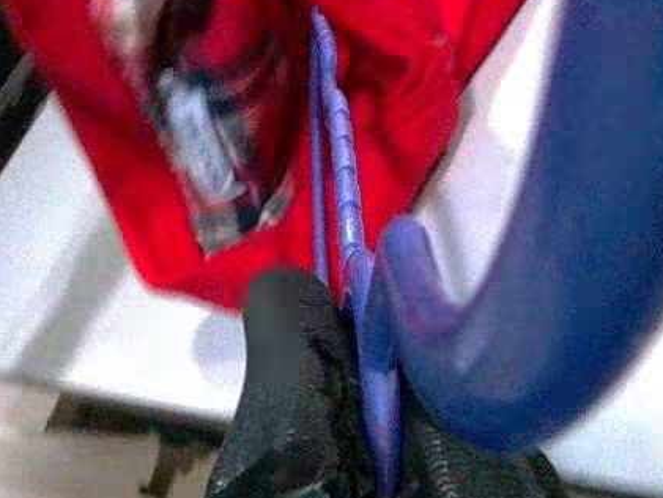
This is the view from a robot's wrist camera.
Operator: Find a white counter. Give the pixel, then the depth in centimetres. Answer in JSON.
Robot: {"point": [77, 275], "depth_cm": 39.0}
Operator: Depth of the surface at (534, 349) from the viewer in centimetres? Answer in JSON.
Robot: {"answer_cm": 6.9}
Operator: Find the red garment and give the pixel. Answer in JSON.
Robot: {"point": [266, 52]}
